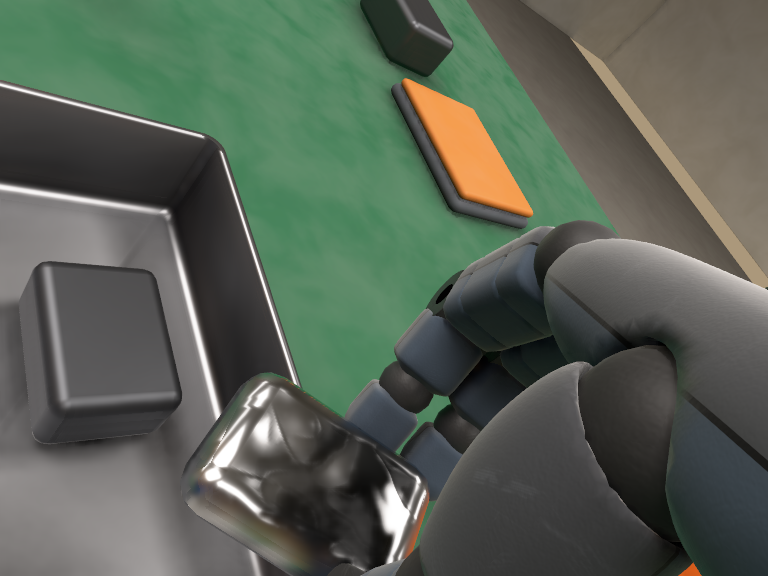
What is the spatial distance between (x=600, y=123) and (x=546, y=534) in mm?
5743

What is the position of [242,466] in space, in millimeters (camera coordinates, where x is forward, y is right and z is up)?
(126, -30, -37)

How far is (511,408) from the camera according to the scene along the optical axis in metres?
0.079

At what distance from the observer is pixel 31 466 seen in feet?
0.583

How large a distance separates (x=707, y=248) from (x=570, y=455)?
5.726 metres

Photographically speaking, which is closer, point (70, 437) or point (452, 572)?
point (452, 572)

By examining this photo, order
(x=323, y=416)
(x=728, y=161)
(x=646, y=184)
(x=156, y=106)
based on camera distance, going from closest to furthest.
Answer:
(x=323, y=416) < (x=156, y=106) < (x=646, y=184) < (x=728, y=161)

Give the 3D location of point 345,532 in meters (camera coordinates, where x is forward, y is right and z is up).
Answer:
(0.129, -0.008, -0.052)

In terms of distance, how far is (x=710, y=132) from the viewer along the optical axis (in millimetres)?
6571

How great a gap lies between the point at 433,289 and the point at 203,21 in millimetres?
231

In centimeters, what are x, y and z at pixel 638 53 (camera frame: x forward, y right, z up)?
(723.2, 307.4, 283.3)

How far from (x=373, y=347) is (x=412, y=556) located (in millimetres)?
222

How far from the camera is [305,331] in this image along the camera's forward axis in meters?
0.287

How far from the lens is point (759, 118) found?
623.5 cm

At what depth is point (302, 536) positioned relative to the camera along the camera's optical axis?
0.408ft

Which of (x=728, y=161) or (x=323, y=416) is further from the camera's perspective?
(x=728, y=161)

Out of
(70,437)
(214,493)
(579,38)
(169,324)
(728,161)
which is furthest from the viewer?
(579,38)

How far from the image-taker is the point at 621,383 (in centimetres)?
6.9

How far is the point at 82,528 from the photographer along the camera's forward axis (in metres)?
0.177

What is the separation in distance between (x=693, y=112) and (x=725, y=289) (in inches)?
304.41

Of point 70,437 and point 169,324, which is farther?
point 169,324

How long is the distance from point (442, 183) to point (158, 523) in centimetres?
33.4

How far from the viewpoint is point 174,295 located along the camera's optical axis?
24.6 cm
